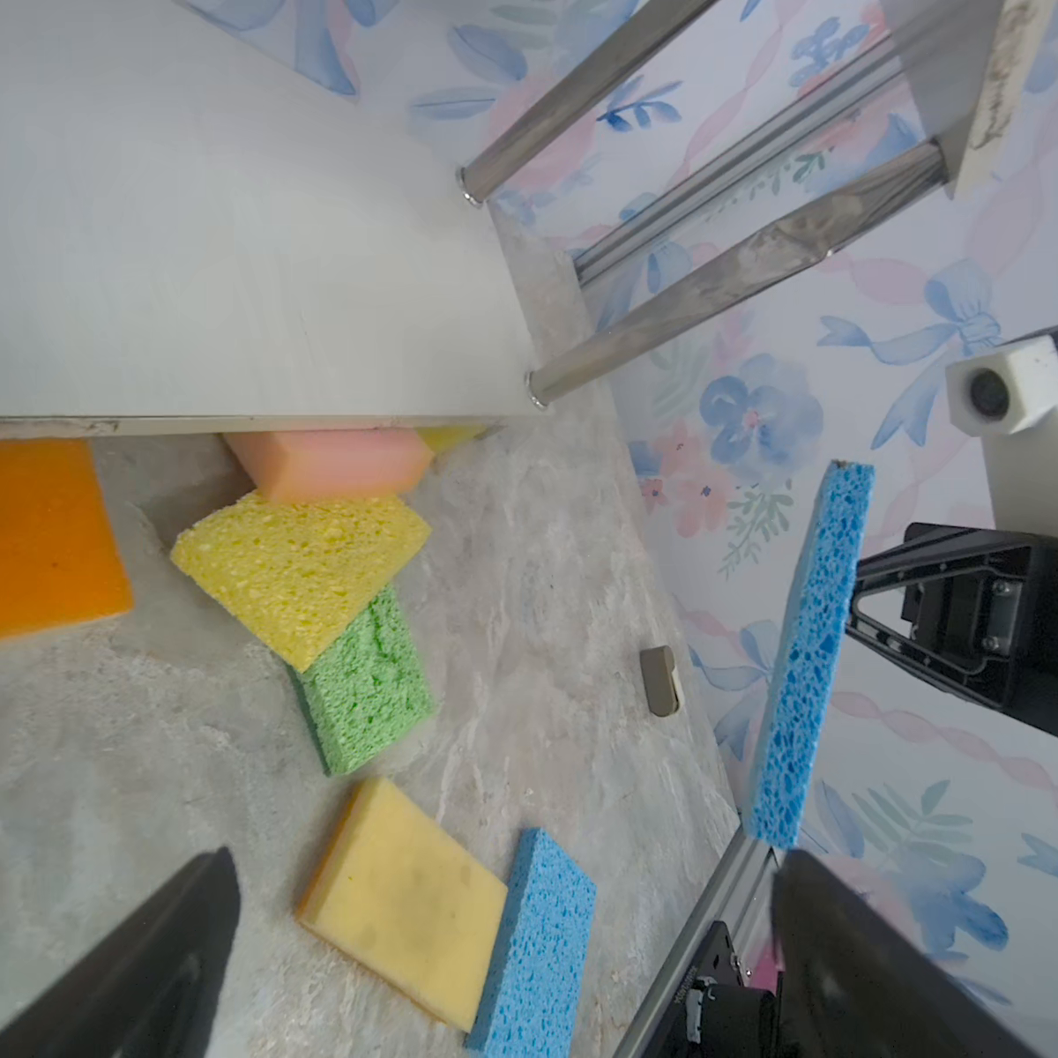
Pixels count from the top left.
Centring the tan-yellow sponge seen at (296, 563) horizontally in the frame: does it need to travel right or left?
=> right
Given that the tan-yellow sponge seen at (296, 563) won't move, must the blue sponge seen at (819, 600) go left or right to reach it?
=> left
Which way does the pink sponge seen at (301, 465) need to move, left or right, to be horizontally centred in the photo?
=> right
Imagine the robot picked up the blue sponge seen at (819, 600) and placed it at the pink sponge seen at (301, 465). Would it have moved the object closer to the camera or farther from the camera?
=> farther
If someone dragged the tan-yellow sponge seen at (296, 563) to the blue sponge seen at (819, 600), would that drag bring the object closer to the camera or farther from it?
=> closer
